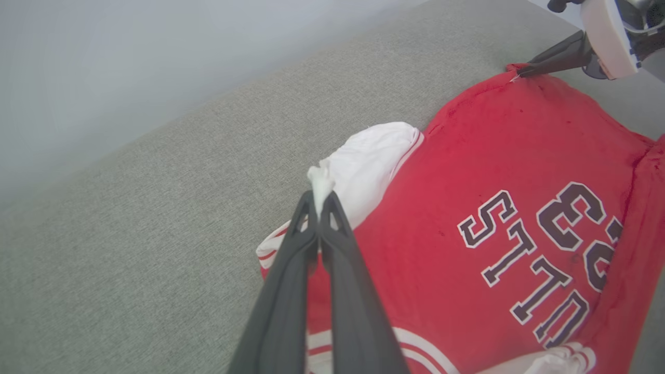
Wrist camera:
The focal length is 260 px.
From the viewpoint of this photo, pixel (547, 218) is 9.2 inches away.
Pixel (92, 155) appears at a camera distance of 16.1 inches.
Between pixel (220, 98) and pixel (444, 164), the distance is 10.6 inches.
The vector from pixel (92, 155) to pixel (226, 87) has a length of 9.8 inches.
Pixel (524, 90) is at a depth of 12.4 inches.
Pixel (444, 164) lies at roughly 10.0 inches from the camera.
